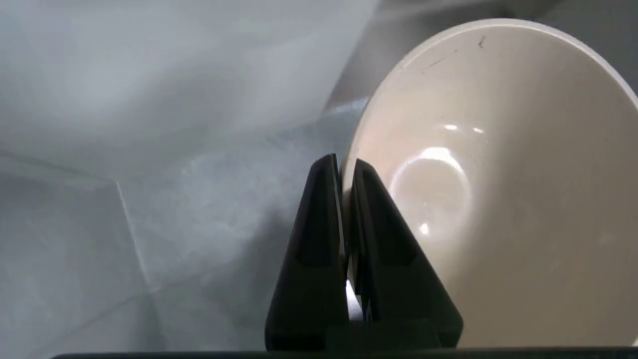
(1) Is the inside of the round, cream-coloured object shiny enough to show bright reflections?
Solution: Yes, bright reflections of light can be seen inside it.
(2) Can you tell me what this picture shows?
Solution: A black two-fingered gripper is holding a pale, cream-coloured bowl by its rim above a smooth grey surface.
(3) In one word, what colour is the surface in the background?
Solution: Grey
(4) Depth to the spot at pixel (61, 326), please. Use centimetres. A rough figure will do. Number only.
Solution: 40
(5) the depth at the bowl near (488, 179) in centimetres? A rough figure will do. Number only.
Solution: 17
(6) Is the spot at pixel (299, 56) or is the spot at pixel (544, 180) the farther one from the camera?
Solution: spot at pixel (299, 56)
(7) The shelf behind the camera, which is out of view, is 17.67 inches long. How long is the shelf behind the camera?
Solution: The shelf behind the camera is 17.67 inches long.
